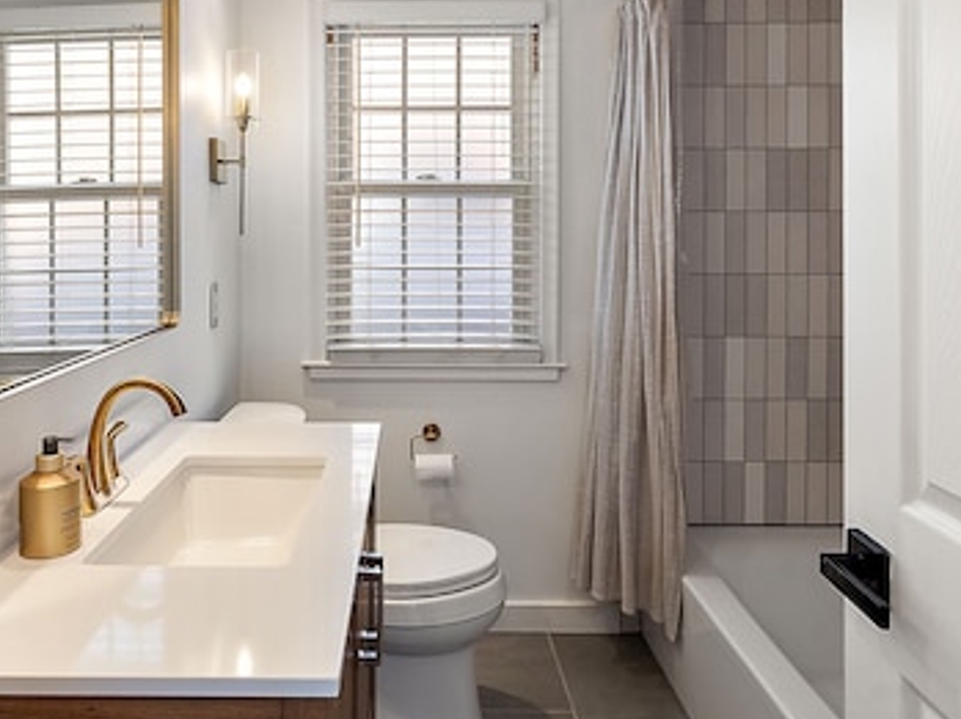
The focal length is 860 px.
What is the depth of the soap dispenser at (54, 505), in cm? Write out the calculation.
Opposite edges: (49, 435), (52, 559)
True size ≈ 17.8 cm
Apparent size = √((52 - 49)² + (559 - 435)²) = 124 px
Distance from the camera = focal length · true size / apparent size = 860 · 17.8 / 124 = 123.5 cm
